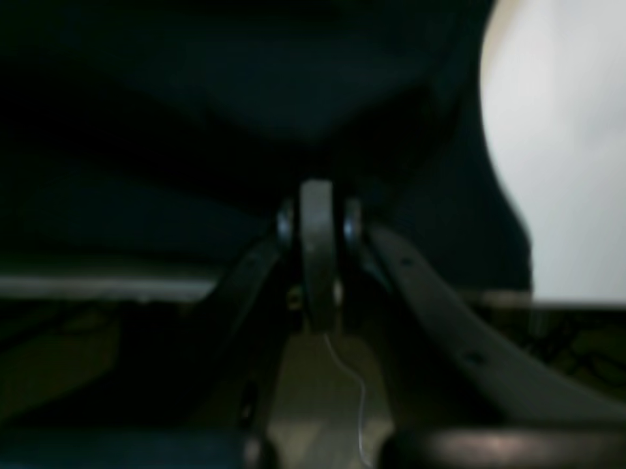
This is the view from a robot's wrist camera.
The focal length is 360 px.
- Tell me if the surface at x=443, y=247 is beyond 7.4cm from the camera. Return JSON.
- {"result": true}
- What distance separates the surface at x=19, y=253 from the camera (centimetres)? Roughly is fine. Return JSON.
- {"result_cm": 13}
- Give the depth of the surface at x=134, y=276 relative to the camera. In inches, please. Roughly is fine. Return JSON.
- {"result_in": 5}
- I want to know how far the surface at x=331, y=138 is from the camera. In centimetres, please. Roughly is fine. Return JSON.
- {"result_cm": 15}
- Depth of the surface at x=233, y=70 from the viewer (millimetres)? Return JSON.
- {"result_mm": 145}
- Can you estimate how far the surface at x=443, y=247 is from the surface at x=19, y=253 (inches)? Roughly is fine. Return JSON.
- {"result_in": 7}
